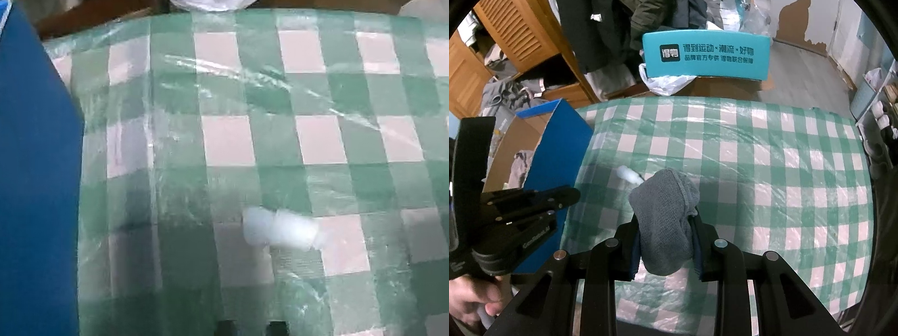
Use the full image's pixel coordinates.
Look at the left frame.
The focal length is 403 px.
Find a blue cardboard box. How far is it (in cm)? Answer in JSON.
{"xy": [20, 206], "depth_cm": 14.3}
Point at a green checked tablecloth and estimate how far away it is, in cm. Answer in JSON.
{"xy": [414, 127], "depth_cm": 26.2}
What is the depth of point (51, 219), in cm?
17.7
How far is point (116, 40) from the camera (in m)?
0.250
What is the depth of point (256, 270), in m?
0.216
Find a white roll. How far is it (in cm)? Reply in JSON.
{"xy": [280, 230], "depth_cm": 22.6}
